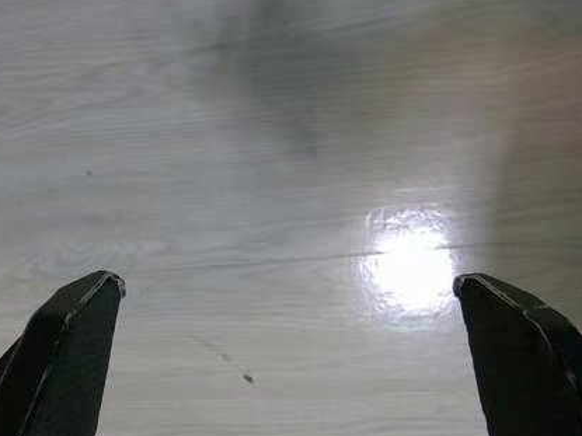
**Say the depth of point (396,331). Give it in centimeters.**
45.1 cm

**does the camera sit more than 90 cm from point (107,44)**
No

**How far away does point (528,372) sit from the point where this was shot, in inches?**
3.4 in

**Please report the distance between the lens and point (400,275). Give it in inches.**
17.3 in

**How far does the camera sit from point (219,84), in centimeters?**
43.6 cm

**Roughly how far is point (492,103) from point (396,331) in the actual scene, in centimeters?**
18.3 cm

